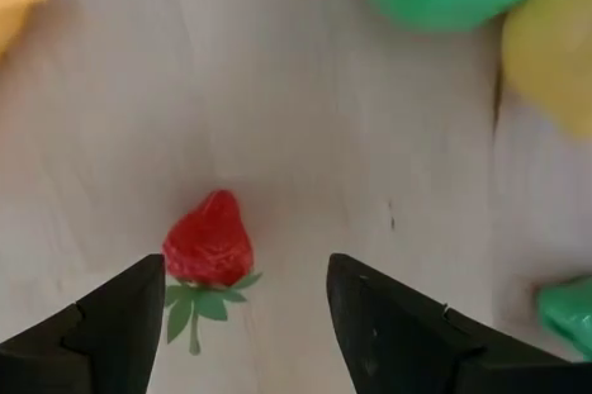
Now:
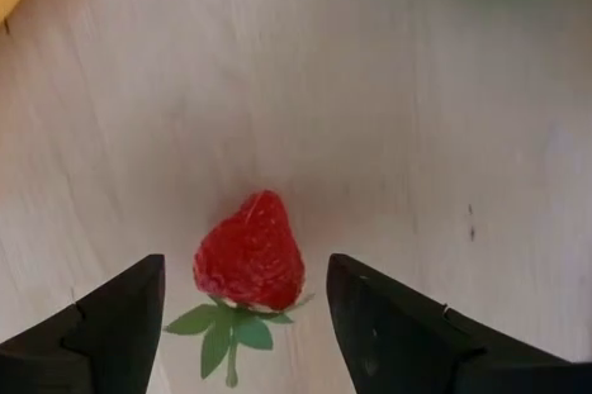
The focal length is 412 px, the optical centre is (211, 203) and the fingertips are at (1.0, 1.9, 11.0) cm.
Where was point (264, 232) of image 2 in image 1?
[219, 223]
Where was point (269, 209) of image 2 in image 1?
[223, 205]
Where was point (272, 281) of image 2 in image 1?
[224, 263]
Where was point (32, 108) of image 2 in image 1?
[24, 124]
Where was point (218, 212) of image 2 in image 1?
[180, 207]
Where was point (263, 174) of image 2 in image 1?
[218, 176]
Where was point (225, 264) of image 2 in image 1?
[186, 250]
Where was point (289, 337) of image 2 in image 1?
[242, 310]
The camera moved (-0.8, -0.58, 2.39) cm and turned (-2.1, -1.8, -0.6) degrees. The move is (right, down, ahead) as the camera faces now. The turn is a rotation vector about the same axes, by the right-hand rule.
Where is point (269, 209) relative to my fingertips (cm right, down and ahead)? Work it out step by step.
Match in image 1: (223, 205)
Lens distortion: small
Corrected for the turn = (223, 205) rotated by (2.1, 1.8, 0.6) degrees = (236, 190)
Parallax in x = 236 - 269 = -33 px
Pixels from centre = 236 - 211 = 25 px
Depth = (focal length * move right - pixels from centre * move ahead) / parallax = (412 * (-0.8) - 25 * 2.39) / (-33) = (-329.6 - 59.75) / (-33) = -389.35 / (-33) = 11.8 cm
Right of the camera = (x - centre x) * depth / focal length = (269 - 211) * 11.8 / 412 = 1.7 cm
Down from the camera = (y - centre y) * depth / focal length = (209 - 203) * 11.8 / 412 = 0.2 cm
From the fingertips = (right, down, depth) - fingertips = (1.7, 0.2, 11.8) - (1.0, 1.9, 11.0) = (0.7, -1.7, 0.8) cm
Would closing now pinch that exact spot? maybe
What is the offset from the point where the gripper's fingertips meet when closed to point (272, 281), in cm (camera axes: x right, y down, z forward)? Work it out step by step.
Match in image 1: (224, 263)
Lens distortion: small
Corrected for the turn = (224, 263) rotated by (2.1, 1.8, 0.6) degrees = (236, 248)
Parallax in x = 236 - 272 = -36 px
Pixels from centre = 236 - 211 = 25 px
Depth = (focal length * move right - pixels from centre * move ahead) / parallax = (412 * (-0.8) - 25 * 2.39) / (-36) = (-329.6 - 59.75) / (-36) = -389.35 / (-36) = 10.8 cm
Right of the camera = (x - centre x) * depth / focal length = (272 - 211) * 10.8 / 412 = 1.6 cm
Down from the camera = (y - centre y) * depth / focal length = (281 - 203) * 10.8 / 412 = 2.0 cm
From the fingertips = (right, down, depth) - fingertips = (1.6, 2.0, 10.8) - (1.0, 1.9, 11.0) = (0.6, 0.1, -0.2) cm
Would closing now pinch that exact spot? yes
